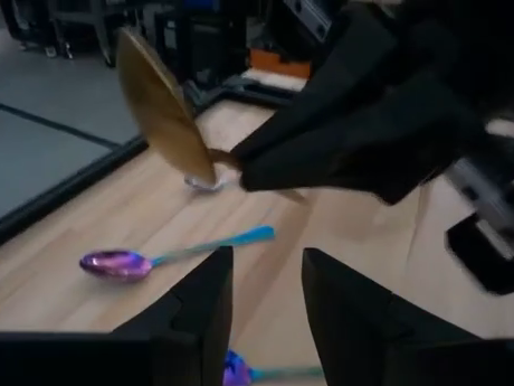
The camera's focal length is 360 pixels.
Question: Along the approach direction, how far must the gripper still advance to reach the iridescent purple spoon at [122, 264]?
(A) 21.1 cm
(B) 38.4 cm
Answer: A

Question: how far r the fingers from the teal handle at [262, 234]
(A) 66.0 cm
(B) 30.5 cm
Answer: B

Question: Looking at the image, does the iridescent purple spoon at [122, 264] sit to the right of the end effector?
(A) No
(B) Yes
Answer: A

